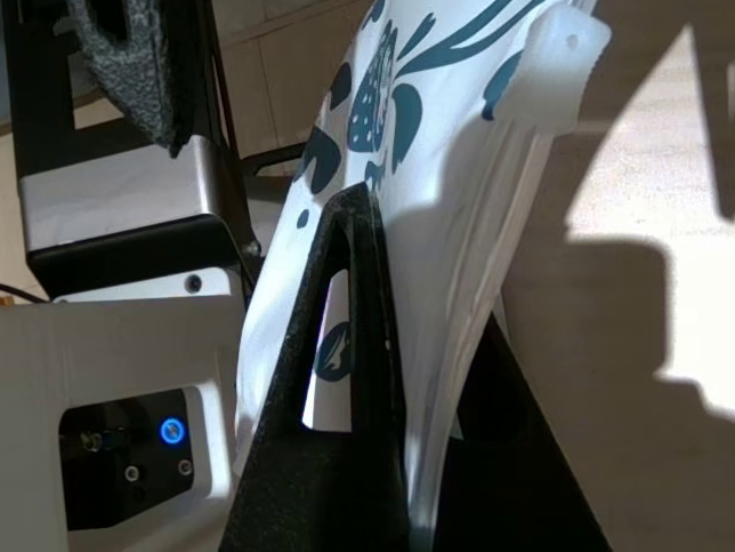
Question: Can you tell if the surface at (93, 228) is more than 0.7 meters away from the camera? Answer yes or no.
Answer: No.

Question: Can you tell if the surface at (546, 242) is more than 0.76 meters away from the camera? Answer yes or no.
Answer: No.

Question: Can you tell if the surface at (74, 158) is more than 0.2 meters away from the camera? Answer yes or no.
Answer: Yes.

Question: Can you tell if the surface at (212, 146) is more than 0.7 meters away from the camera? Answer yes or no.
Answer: No.

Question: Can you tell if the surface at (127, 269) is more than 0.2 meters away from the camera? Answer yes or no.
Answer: Yes.

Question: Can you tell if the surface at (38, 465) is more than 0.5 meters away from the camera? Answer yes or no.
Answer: No.

